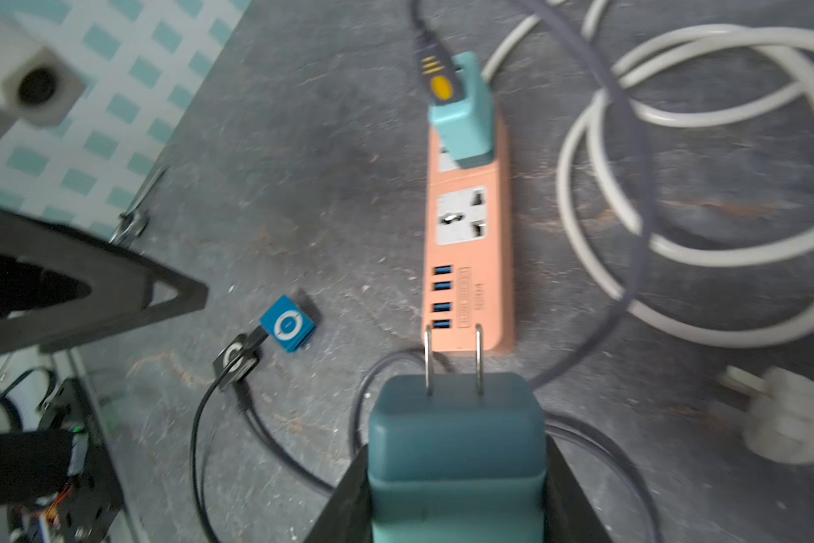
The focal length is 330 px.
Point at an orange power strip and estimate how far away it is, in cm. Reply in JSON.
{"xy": [468, 267], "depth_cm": 19.7}
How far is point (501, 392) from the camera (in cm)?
8.3
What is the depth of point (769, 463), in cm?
14.7
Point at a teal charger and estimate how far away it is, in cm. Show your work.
Position in the image: (458, 442)
Edge pixels: (369, 480), (544, 480)
Size in the image = 544 − 369 = 175 px
True size ≈ 3.9 cm
Distance = focal length × true size / size in the image = 330 × 3.9 / 175 = 7.4 cm
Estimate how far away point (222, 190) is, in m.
0.39
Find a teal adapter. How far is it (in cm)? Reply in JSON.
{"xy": [461, 121], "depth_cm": 17.6}
